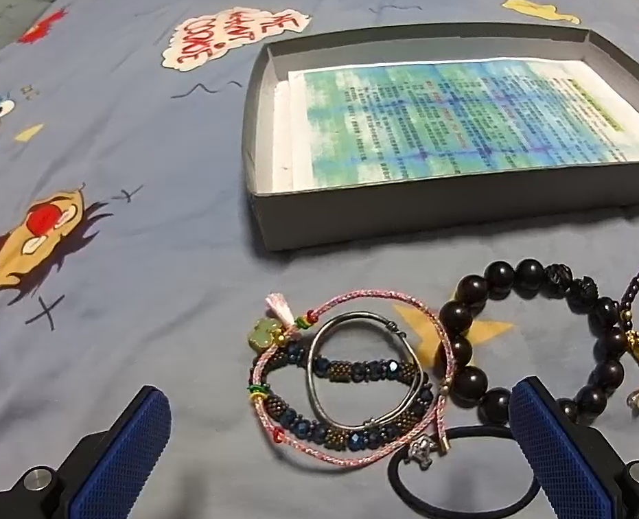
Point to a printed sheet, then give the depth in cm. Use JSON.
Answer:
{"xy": [478, 118], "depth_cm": 26.0}

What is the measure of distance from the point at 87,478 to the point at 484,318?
161 mm

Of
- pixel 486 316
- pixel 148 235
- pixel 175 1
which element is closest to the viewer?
pixel 486 316

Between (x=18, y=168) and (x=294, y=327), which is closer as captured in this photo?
(x=294, y=327)

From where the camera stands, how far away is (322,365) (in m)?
0.168

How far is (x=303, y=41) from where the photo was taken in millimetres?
299

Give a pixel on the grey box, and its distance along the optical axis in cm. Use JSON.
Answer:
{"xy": [478, 207], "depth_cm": 18.9}

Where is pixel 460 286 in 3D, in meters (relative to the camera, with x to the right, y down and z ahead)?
(0.062, 0.012, 0.177)

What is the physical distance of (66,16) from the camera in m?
0.525

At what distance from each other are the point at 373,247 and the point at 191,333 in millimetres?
92

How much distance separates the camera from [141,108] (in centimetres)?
31.0

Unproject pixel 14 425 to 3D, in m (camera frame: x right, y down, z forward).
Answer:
(-0.149, 0.078, 0.153)

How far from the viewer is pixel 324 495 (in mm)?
141

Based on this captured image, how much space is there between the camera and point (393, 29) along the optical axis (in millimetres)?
295

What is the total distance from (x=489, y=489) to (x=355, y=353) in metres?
0.079

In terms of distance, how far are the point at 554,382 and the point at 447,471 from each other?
0.197 feet

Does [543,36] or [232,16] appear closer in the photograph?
[543,36]

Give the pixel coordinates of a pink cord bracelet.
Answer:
[445,358]

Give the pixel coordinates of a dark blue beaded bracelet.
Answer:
[333, 434]

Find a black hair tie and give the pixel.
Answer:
[465, 510]

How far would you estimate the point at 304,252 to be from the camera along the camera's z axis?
7.89 inches

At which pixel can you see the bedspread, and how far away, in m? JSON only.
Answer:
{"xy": [134, 158], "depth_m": 0.268}

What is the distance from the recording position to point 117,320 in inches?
7.08
